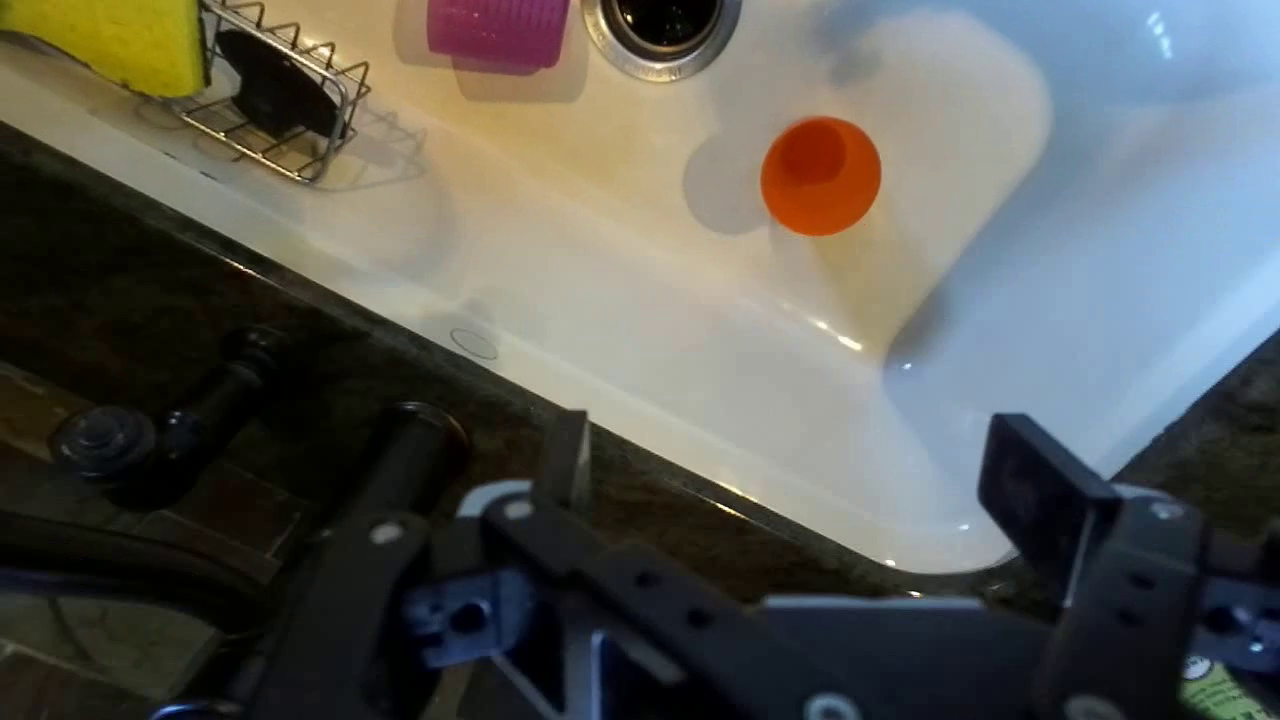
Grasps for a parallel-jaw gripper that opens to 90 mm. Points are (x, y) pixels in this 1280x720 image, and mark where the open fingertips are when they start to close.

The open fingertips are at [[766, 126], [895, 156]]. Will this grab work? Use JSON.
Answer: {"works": true}

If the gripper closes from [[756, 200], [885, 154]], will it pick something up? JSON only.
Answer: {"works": true}

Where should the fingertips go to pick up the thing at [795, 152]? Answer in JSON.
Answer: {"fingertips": [[752, 184], [881, 146]]}

